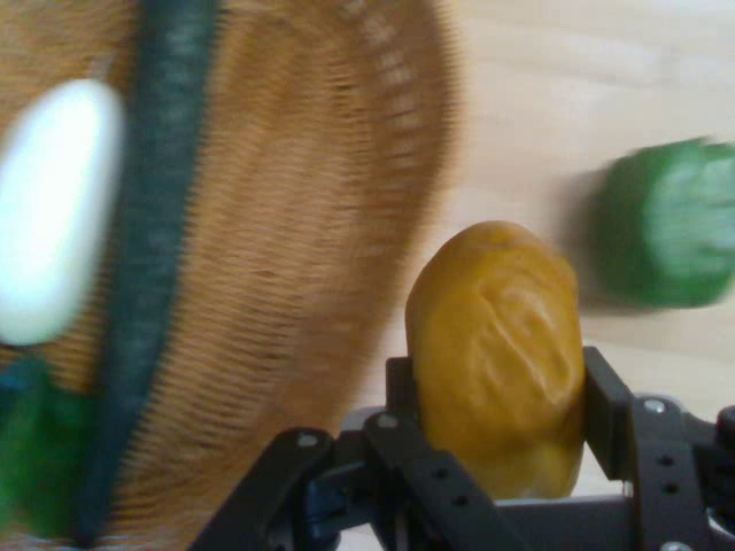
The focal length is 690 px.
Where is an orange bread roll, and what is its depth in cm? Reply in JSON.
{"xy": [501, 344], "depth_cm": 16.0}
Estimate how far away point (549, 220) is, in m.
0.385
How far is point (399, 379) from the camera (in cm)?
17.0
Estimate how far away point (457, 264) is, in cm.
17.6
